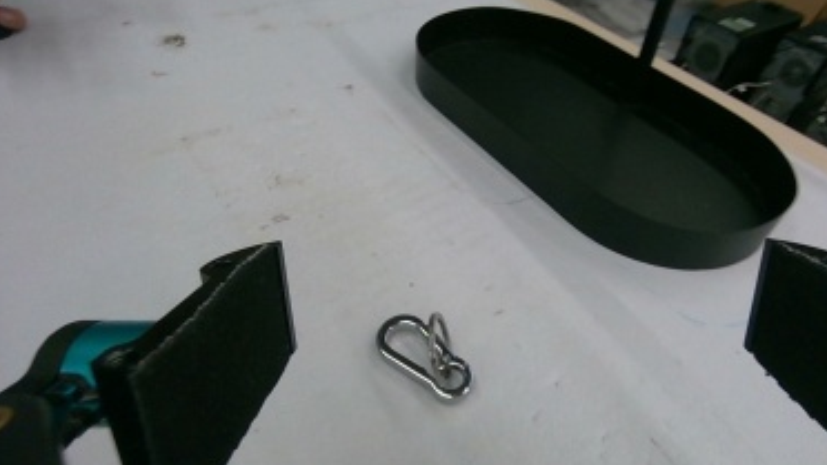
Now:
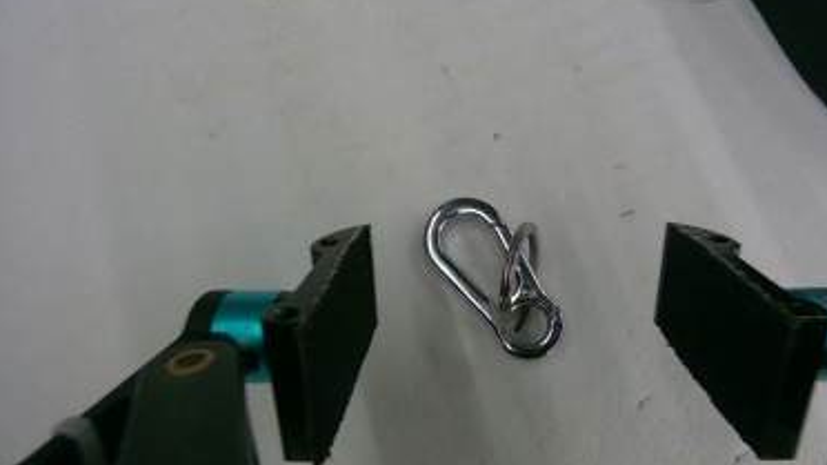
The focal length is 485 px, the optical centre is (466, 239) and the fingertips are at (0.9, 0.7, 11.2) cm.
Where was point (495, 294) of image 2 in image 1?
[428, 366]
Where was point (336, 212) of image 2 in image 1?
[315, 340]
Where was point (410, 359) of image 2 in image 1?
[378, 419]
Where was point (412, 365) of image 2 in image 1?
[380, 423]
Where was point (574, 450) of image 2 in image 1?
[499, 455]
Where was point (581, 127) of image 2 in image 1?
[461, 272]
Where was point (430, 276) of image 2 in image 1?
[385, 367]
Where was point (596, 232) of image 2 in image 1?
[482, 325]
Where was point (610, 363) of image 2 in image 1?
[509, 397]
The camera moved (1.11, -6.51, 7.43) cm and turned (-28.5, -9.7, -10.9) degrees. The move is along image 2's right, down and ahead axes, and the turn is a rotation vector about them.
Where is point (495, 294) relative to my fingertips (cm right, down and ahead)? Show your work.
Same point in image 1: (428, 366)
Lens distortion: small
Corrected for the turn = (428, 366) rotated by (28.5, 9.7, 10.9) degrees = (512, 119)
Shift in y = 119 - 294 = -175 px
Pixels from centre = 119 - 239 = -120 px
Depth = (focal length * move down - pixels from centre * move ahead) / shift = (485 * (-6.51) - (-120) * 7.43) / (-175) = (-3157.35 - (-891.6)) / (-175) = -2265.75 / (-175) = 12.9 cm
Right of the camera = (x - centre x) * depth / focal length = (495 - 466) * 12.9 / 485 = 0.8 cm
Down from the camera = (y - centre y) * depth / focal length = (294 - 239) * 12.9 / 485 = 1.5 cm
From the fingertips = (right, down, depth) - fingertips = (0.8, 1.5, 12.9) - (0.9, 0.7, 11.2) = (-0.1, 0.8, 1.7) cm
Between the fingers? maybe
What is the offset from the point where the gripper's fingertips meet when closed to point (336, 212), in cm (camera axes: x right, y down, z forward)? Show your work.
Same point in image 1: (315, 340)
Lens distortion: small
Corrected for the turn = (315, 340) rotated by (28.5, 9.7, 10.9) degrees = (406, 72)
Shift in y = 72 - 212 = -140 px
Pixels from centre = 72 - 239 = -167 px
Depth = (focal length * move down - pixels from centre * move ahead) / shift = (485 * (-6.51) - (-167) * 7.43) / (-140) = (-3157.35 - (-1240.81)) / (-140) = -1916.54 / (-140) = 13.7 cm
Right of the camera = (x - centre x) * depth / focal length = (336 - 466) * 13.7 / 485 = -3.7 cm
Down from the camera = (y - centre y) * depth / focal length = (212 - 239) * 13.7 / 485 = -0.8 cm
From the fingertips = (right, down, depth) - fingertips = (-3.7, -0.8, 13.7) - (0.9, 0.7, 11.2) = (-4.6, -1.5, 2.5) cm
Between the fingers? no
